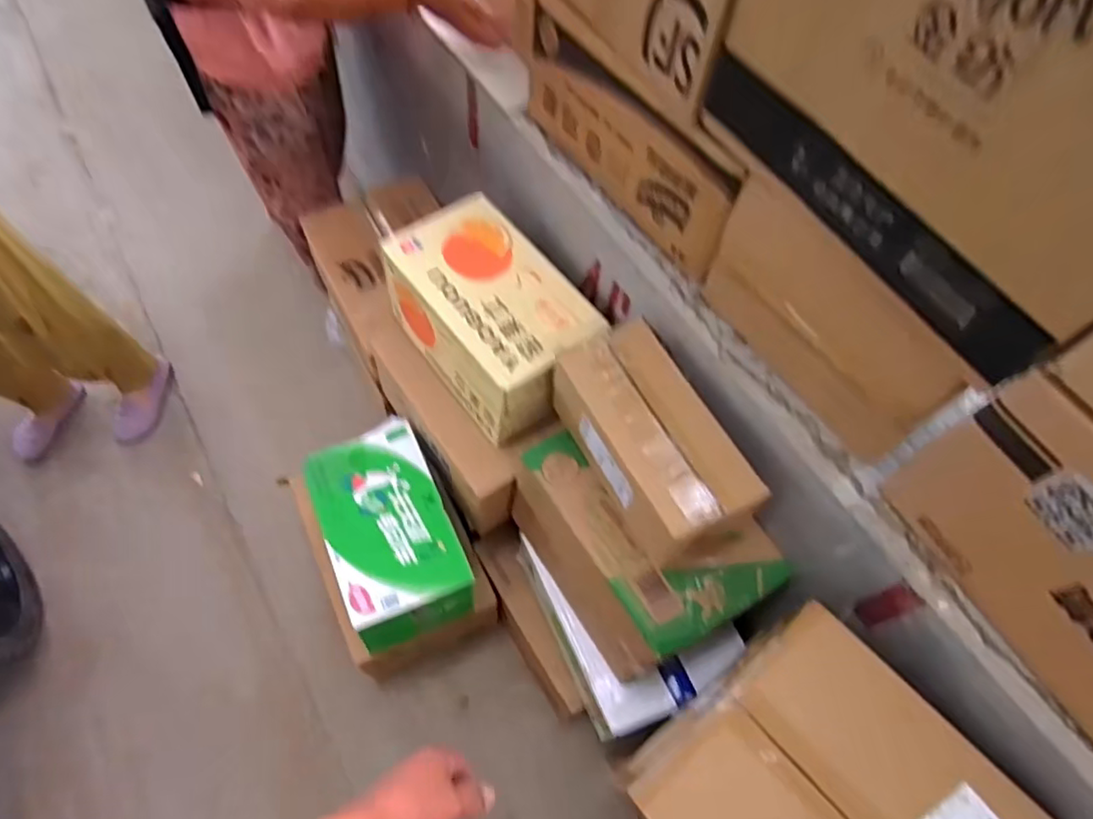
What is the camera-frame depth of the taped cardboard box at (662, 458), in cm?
86.8
